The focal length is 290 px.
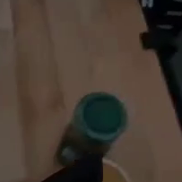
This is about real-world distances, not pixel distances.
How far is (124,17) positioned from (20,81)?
0.638 ft

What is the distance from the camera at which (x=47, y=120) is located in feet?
1.155

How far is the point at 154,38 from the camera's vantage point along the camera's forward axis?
44.8cm

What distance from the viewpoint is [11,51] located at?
15.25 inches

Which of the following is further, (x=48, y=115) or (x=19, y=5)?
(x=19, y=5)

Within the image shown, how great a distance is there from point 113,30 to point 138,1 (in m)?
0.089

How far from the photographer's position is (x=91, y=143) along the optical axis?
9.81 inches

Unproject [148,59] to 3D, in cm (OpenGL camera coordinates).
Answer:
(8.7, 4.7, -43.4)

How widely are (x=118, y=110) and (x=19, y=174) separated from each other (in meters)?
0.135

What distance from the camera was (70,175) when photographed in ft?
0.275

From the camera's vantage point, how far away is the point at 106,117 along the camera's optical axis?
25.0cm

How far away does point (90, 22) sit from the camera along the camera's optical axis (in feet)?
1.453

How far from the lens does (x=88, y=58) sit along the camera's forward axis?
0.409 m

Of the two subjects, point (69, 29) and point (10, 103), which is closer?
point (10, 103)

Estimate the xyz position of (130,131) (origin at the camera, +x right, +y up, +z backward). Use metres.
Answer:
(0.051, -0.052, -0.369)

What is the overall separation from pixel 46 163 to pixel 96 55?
166mm

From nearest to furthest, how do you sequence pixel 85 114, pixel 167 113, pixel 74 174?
pixel 74 174
pixel 85 114
pixel 167 113
